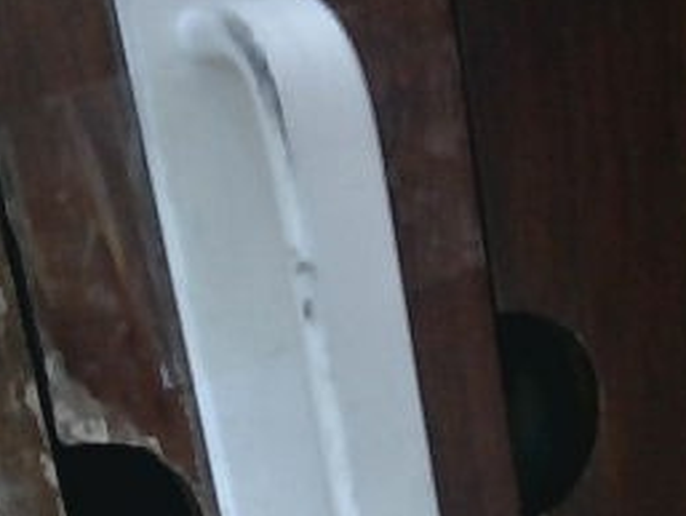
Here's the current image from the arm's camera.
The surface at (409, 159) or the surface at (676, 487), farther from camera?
the surface at (676, 487)
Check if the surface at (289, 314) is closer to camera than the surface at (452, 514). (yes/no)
yes
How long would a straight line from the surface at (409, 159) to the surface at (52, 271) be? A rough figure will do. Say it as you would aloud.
six centimetres
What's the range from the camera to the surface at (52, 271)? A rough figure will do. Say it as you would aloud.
eighteen centimetres
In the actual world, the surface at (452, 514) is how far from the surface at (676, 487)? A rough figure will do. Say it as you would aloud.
five centimetres
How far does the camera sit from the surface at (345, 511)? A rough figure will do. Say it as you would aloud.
seventeen centimetres
